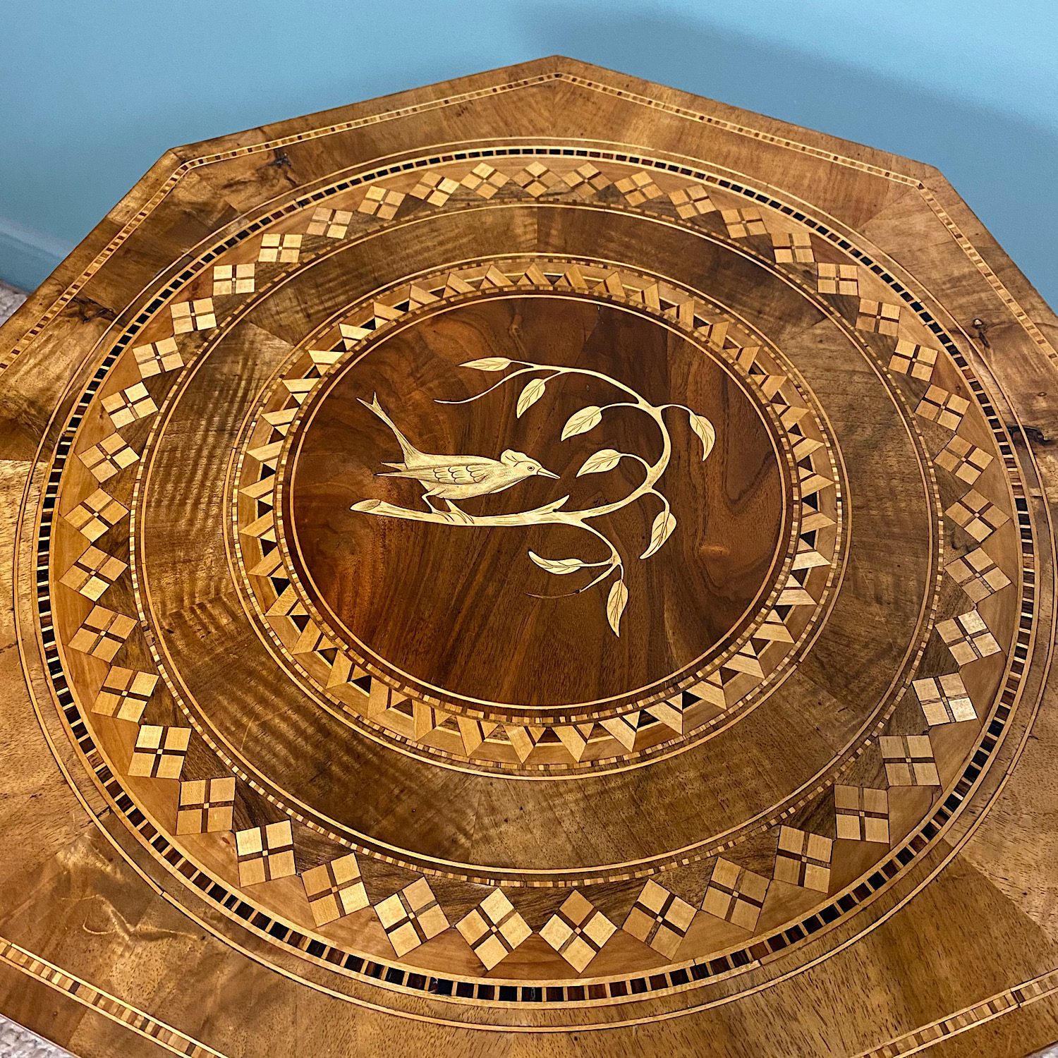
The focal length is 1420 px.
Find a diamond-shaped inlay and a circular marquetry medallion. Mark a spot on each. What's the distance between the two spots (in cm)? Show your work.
Diamond-shaped inlay: pixel (412, 916), depth ≈ 48.6 cm
Circular marquetry medallion: pixel (534, 582), depth ≈ 55.1 cm
Offset in the image plane ≈ 11.9 cm
Depth offset = 55.1 - 48.6 = 6.5 cm
Total distance = √(offset in the image plane² + depth offset²) = √(11.9² + 6.5²) = 13.6 cm
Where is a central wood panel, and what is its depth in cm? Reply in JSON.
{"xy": [491, 563], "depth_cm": 55.5}
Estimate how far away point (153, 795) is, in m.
0.503
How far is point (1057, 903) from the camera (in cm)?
48.4
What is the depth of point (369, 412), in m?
0.592
